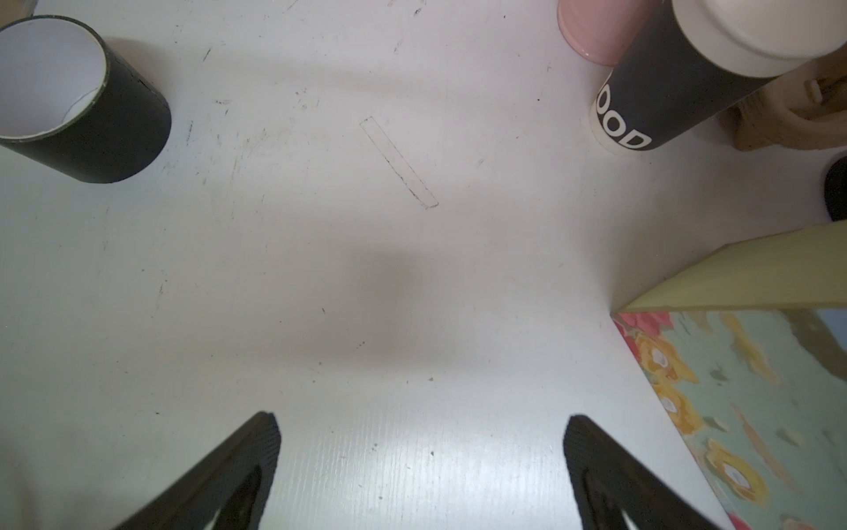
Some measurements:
The Euclidean distance from the gripper fingertips to the black paper cup at (84, 115) is 26.0 centimeters.
